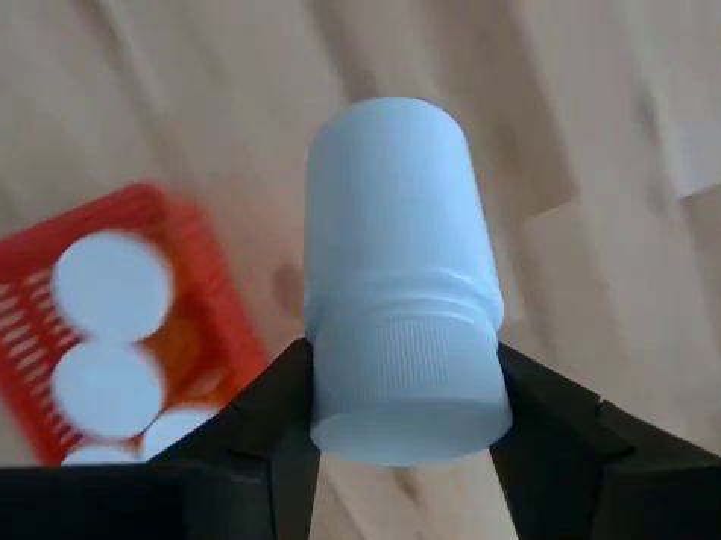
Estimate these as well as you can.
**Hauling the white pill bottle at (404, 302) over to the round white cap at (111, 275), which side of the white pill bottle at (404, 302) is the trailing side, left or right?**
right

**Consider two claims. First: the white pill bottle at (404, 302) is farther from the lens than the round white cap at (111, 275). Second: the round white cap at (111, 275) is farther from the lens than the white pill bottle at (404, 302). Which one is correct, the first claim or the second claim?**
the second claim

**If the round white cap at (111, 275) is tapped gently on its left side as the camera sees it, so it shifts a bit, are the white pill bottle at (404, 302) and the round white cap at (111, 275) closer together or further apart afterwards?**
closer together

